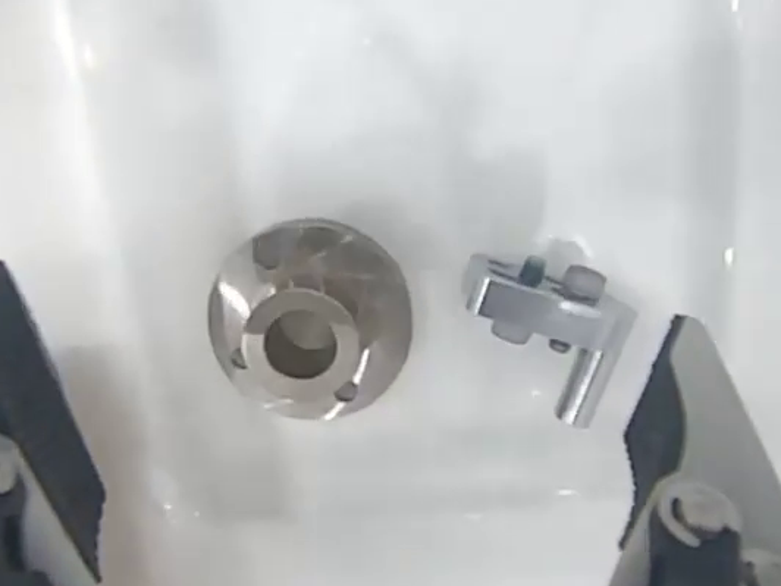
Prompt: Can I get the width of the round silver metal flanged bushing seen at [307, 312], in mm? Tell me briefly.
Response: Somewhere near 51 mm.

